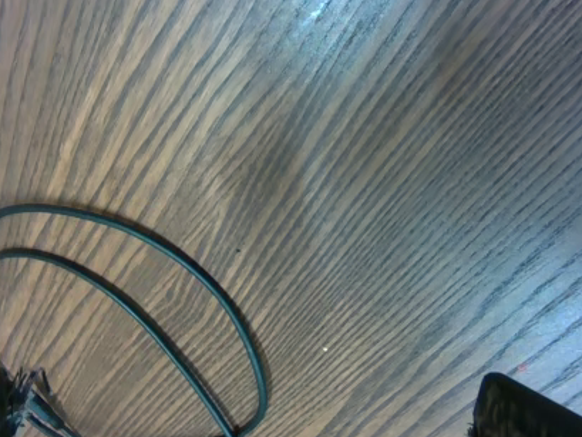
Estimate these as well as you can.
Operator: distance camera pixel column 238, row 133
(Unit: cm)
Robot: Maybe 17.0 centimeters.
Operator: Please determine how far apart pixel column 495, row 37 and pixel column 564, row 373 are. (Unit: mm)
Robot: They're about 120 millimeters apart.
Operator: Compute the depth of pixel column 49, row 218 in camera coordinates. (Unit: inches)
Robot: Roughly 8.3 inches.
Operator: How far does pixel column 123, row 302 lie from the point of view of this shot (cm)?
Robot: Roughly 21.8 centimeters from the viewpoint.
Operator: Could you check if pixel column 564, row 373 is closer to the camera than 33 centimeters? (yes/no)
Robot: yes
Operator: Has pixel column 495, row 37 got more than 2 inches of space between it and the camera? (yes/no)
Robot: yes
